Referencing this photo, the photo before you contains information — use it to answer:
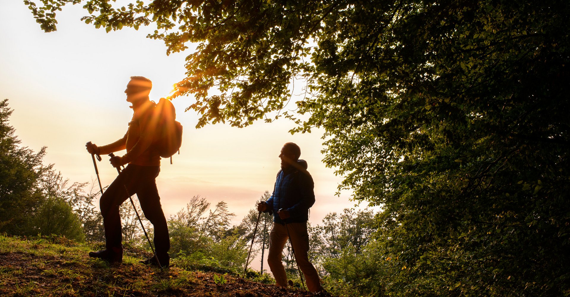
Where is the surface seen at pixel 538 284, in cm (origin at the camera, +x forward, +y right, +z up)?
(349, 322, -173)

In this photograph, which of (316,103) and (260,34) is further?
(316,103)

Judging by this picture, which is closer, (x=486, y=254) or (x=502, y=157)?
(x=502, y=157)

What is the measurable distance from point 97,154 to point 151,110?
0.86 meters

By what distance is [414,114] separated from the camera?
12.9 feet

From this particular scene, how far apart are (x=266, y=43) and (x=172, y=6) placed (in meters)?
1.19

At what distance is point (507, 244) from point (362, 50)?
3.59 meters

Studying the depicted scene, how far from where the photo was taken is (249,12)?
122 inches

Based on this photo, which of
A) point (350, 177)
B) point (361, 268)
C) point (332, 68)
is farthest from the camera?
point (361, 268)

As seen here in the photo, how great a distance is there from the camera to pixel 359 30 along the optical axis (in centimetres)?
442

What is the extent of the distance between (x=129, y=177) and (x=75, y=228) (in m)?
17.0

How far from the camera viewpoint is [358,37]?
4680mm

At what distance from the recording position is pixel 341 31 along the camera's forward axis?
4.44 meters

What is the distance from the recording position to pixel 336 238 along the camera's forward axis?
138ft

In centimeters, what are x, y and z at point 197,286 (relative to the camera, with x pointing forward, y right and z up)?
(286, -91, -143)

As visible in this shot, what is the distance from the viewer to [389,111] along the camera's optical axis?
629 cm

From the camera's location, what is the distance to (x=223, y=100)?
403cm

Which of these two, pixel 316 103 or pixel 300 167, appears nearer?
pixel 300 167

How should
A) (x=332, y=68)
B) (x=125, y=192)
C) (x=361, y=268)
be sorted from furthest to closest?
1. (x=361, y=268)
2. (x=332, y=68)
3. (x=125, y=192)

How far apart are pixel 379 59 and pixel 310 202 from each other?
2.19m

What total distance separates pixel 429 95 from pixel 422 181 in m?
4.78

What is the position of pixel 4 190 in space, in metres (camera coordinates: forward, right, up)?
(23.27, -23.79, -3.56)

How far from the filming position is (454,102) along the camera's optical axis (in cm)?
351
